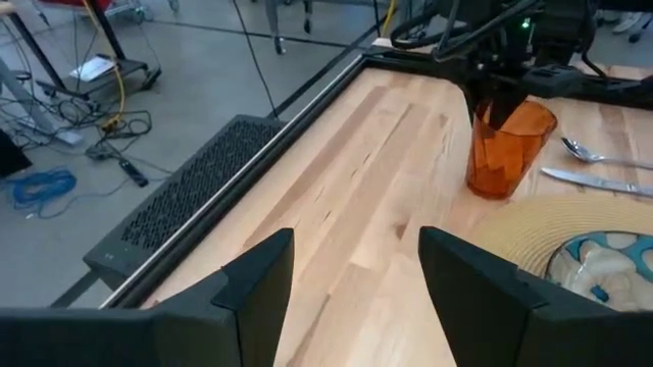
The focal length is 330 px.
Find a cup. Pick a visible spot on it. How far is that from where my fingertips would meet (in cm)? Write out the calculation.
Where the fingertips would meet: pixel (360, 244), depth ≈ 11.0 cm
Cup: pixel (504, 149), depth ≈ 38.8 cm
Forward = object depth − fingertip depth = 38.8 − 11.0 = 27.8 cm
Right of the fingertips ≈ 19.7 cm
Down from the fingertips ≈ -6.4 cm
Distance = √(forward² + right² + down²) = √(27.8² + 19.7² + (-6.4)²) = 34.7 cm
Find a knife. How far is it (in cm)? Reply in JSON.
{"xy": [582, 178], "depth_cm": 46.0}
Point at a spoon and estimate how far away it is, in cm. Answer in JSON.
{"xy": [576, 149], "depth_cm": 50.1}
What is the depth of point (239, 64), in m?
2.814
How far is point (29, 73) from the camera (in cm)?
221.3
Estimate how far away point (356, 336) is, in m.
0.326
